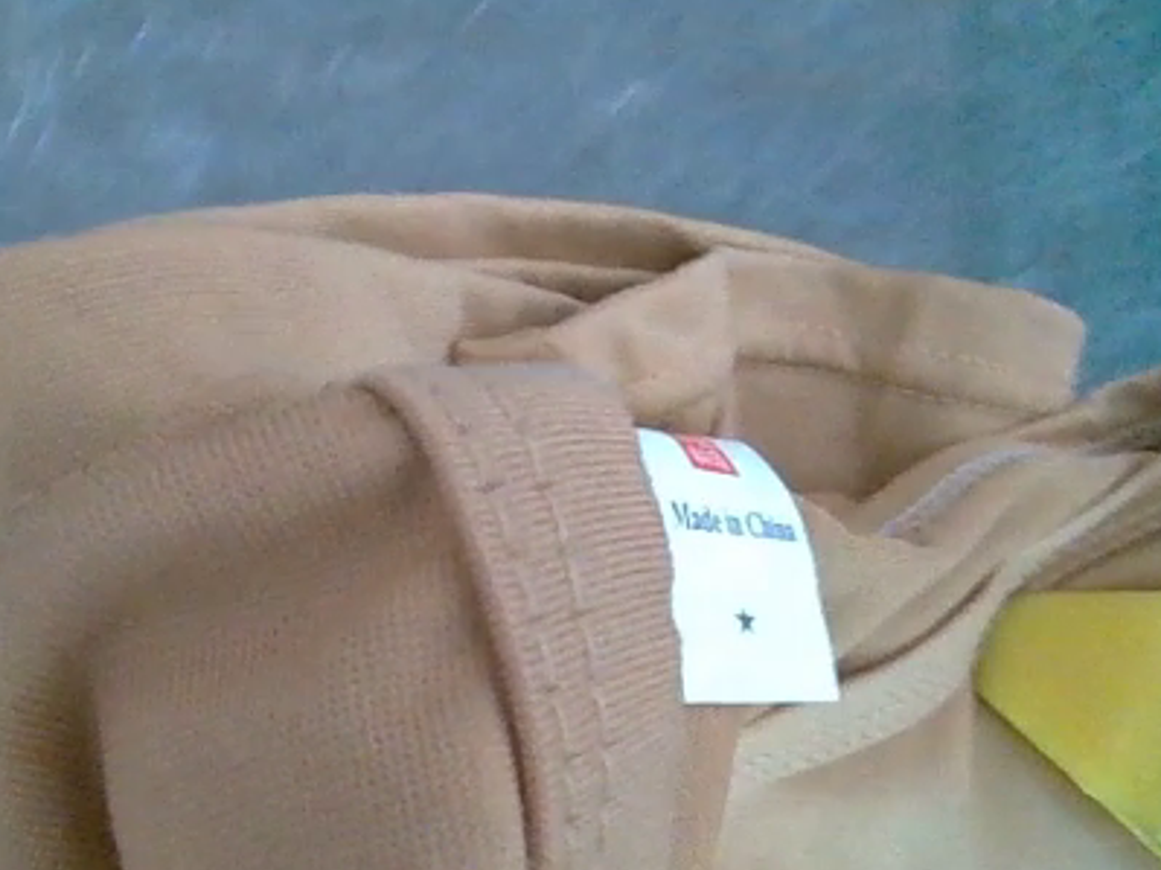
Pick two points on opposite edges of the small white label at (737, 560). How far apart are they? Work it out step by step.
True span ≈ 2.9 cm
Opposite edges: (716, 436), (763, 706)
Span in the image = √((763 − 716)² + (706 − 436)²) = 274 px
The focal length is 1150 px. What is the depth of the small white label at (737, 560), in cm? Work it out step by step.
Depth = focal length × true span ÷ span in the image = 1150 × 2.9 ÷ 274 = 12.2 cm
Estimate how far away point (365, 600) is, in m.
0.067
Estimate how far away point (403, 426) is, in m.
0.070
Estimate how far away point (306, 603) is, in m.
0.068
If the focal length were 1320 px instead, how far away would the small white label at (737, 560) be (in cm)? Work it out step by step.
Depth = focal length × true span ÷ span in the image = 1320 × 2.9 ÷ 274 = 14.0 cm
